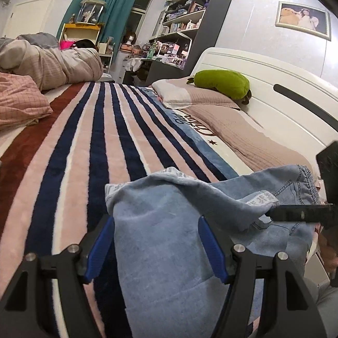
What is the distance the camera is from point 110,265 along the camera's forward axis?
4.95 inches

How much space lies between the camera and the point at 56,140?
0.258 metres

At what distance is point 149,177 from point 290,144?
86.5 centimetres

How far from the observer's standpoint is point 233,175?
397mm

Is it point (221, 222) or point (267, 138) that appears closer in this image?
point (221, 222)

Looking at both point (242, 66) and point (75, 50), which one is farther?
point (242, 66)

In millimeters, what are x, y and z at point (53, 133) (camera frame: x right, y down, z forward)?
(-248, -79, 274)

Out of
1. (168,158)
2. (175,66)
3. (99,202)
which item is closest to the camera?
(99,202)

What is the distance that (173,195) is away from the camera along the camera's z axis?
0.141m

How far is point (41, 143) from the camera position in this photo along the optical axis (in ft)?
0.766

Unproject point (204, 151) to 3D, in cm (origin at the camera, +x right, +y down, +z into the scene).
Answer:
(10.6, -5.2, 46.5)

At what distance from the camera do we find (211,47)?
3.831 ft

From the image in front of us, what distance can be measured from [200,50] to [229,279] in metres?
1.767

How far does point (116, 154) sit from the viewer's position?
29.1 centimetres

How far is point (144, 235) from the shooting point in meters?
0.109

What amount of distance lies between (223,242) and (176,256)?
0.039 m

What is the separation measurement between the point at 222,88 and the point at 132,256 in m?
0.978
